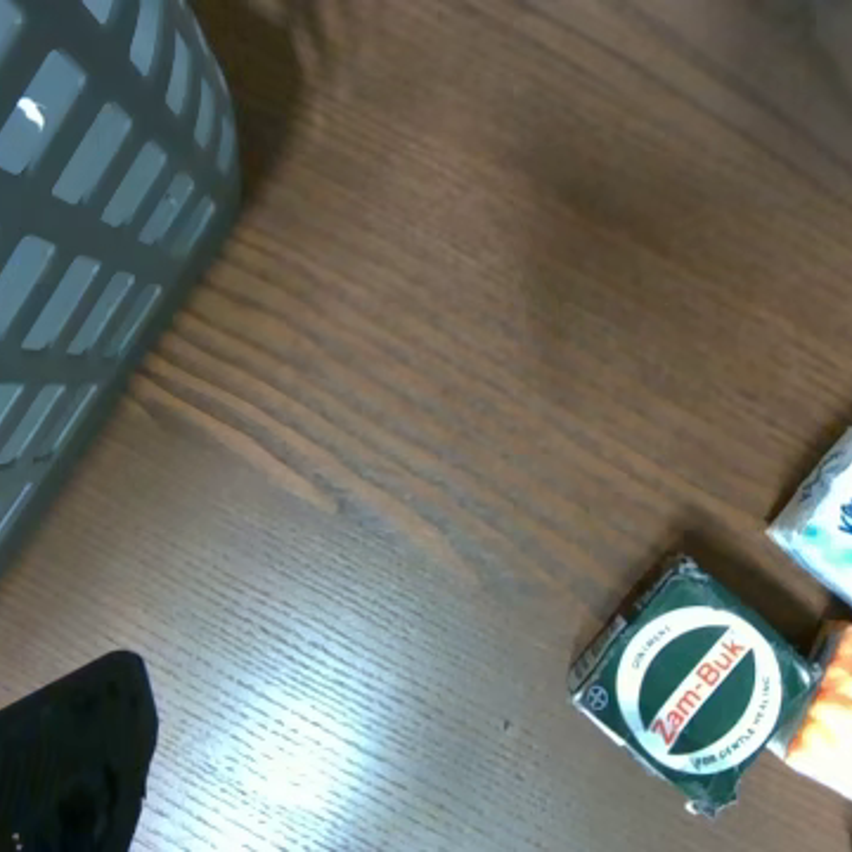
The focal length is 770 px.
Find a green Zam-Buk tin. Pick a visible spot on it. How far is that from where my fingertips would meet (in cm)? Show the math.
Where the fingertips would meet: at (511, 700), depth ≈ 9.5 cm
Green Zam-Buk tin: at (689, 682), depth ≈ 26.0 cm
Ahead = object depth - fingertip depth = 26.0 - 9.5 = 16.5 cm
Right of the fingertips ≈ 5.9 cm
Down from the fingertips ≈ 5.3 cm
Straight-line distance = √(ahead² + right² + down²) = √(16.5² + 5.9² + 5.3²) = 18.3 cm
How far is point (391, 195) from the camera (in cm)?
28.8
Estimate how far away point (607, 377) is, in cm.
28.8
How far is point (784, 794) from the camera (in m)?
0.286
